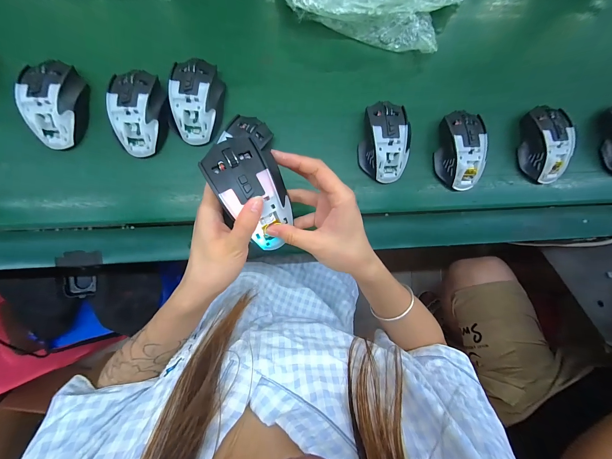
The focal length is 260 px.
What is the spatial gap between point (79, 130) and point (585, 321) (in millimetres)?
942

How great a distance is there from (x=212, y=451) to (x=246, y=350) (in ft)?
0.263

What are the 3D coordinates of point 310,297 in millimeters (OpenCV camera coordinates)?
(7, 112, 432)

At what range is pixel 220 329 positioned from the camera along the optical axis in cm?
28.1

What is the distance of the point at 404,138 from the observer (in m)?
0.373

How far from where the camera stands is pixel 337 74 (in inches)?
16.75

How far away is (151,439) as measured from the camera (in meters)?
0.193

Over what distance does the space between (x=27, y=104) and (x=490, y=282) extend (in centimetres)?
89.8

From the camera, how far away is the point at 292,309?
0.413m

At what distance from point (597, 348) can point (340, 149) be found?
62.9 centimetres

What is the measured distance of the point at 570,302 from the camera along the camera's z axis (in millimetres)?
547

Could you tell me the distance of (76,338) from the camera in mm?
585

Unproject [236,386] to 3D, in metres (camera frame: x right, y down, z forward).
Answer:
(-0.061, 0.139, 0.233)

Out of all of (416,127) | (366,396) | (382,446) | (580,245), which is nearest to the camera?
(382,446)

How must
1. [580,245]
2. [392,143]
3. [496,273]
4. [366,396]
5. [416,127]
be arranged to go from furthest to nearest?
[496,273]
[580,245]
[416,127]
[392,143]
[366,396]

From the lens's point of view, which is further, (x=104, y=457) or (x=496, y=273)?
(x=496, y=273)

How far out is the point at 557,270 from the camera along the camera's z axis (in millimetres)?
565

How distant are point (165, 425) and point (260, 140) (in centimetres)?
32.8

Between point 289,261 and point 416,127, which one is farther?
point 289,261

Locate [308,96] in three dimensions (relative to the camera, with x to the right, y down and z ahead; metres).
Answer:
(0.005, -0.212, 0.418)

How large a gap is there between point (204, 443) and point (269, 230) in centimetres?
17.5

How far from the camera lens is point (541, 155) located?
0.396 metres

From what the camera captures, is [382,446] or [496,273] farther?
[496,273]
